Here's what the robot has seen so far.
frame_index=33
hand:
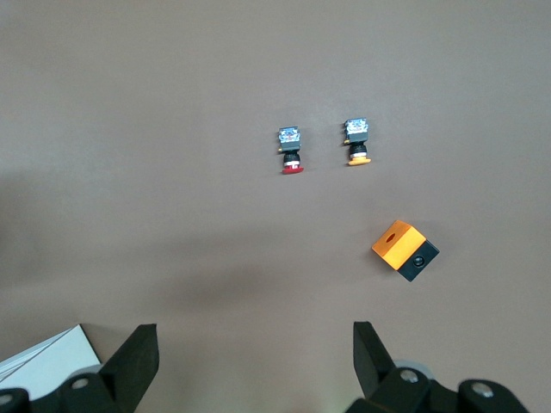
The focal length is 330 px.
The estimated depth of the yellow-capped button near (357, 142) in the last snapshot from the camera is 575 mm.
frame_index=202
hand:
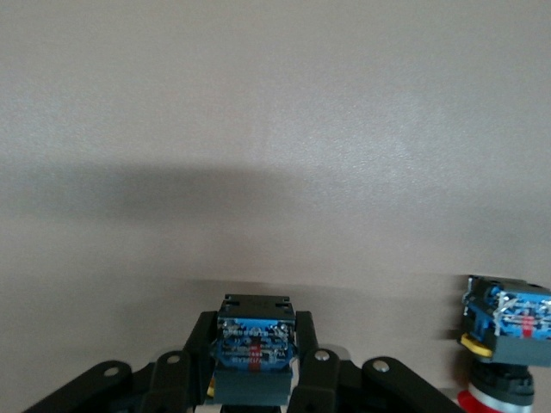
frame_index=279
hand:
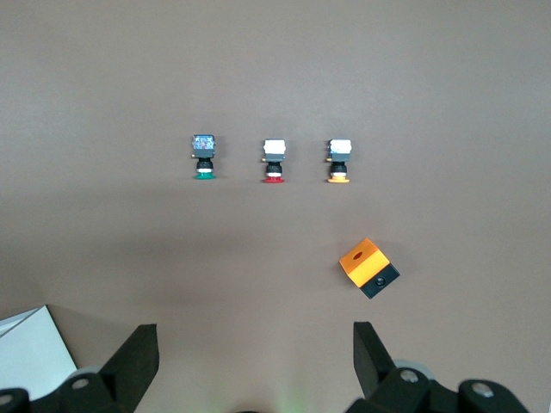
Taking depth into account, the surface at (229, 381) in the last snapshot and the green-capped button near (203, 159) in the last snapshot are 471 mm apart.
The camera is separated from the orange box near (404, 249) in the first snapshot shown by 543 mm.
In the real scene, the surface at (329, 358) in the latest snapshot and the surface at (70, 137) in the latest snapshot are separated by 667 mm, point to point.
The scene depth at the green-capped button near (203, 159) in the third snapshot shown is 594 mm.
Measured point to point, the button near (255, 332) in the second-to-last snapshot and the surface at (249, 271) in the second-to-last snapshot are 54 mm apart.
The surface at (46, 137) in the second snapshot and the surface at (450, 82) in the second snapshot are 221 mm apart.
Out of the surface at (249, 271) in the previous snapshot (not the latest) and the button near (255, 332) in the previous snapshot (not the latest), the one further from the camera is the surface at (249, 271) in the previous snapshot (not the latest).
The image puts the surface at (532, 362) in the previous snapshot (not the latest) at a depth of 165 mm.
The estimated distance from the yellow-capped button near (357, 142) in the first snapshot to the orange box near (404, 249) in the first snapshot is 197 mm.
